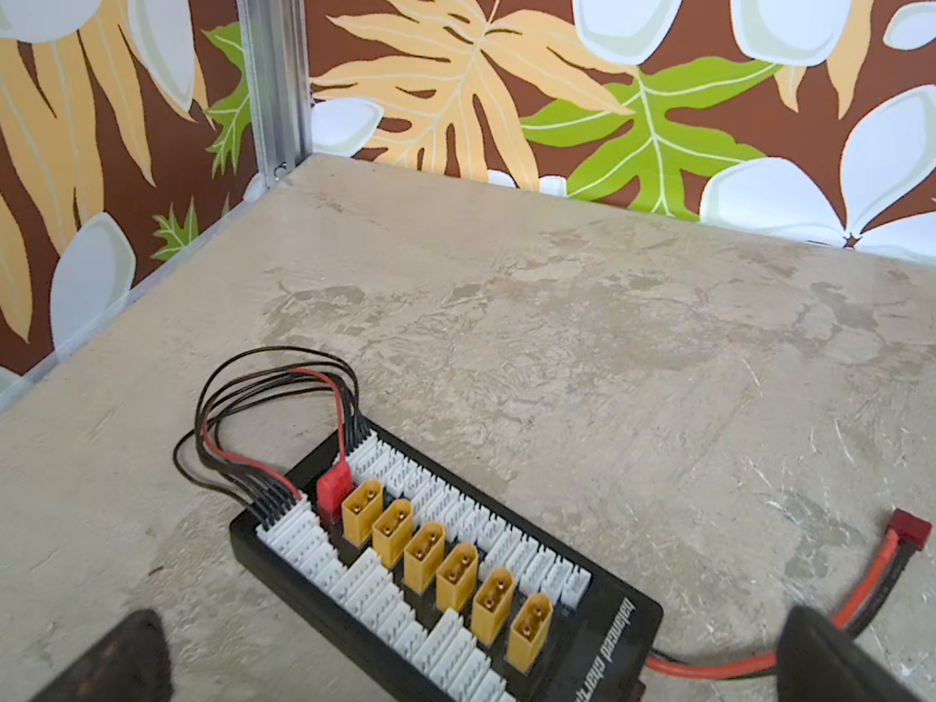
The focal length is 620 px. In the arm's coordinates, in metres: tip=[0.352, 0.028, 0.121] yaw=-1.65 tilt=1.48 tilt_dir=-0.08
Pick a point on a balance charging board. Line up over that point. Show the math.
Balance charging board: pixel (441, 591)
Spot straight below the gripper: below the image
Offset right in the image: about -0.005 m
Offset up in the image: about 0.068 m
Image right, in the arm's axes = (cos(yaw), sin(yaw)) = (cos(-1.65), sin(-1.65)) = (-0.079, -0.997)
Image up, in the arm's axes = (-sin(yaw), cos(yaw)) = (0.997, -0.079)
Move = offset right * image right + offset up * image up = -0.005 * (-0.079, -0.997) + 0.068 * (0.997, -0.079) = (0.068, 0.000) m
Target = tip + move = (0.352, 0.028) + (0.068, 0.000) = (0.420, 0.028) m
Distance to move = sqrt(0.068^2 + 0.000^2) = 0.068 m
Lined up before moving (within 0.02 m)? 0.068 >= 0.02, so no
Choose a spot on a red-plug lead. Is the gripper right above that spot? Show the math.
Red-plug lead: pixel (905, 529)
Spot straight below the gripper: below the image
Offset right in the image: about 0.179 m
Offset up in the image: about 0.109 m
Image right, in the arm's axes = (cos(yaw), sin(yaw)) = (cos(-1.65), sin(-1.65)) = (-0.079, -0.997)
Image up, in the arm's axes = (-sin(yaw), cos(yaw)) = (0.997, -0.079)
Move = offset right * image right + offset up * image up = 0.179 * (-0.079, -0.997) + 0.109 * (0.997, -0.079) = (0.095, -0.187) m
Target = tip + move = (0.352, 0.028) + (0.095, -0.187) = (0.447, -0.159) m
Distance to move = sqrt(0.095^2 + (-0.187)^2) = 0.210 m
Lined up (within 0.02 m)? 0.210 >= 0.02, so no
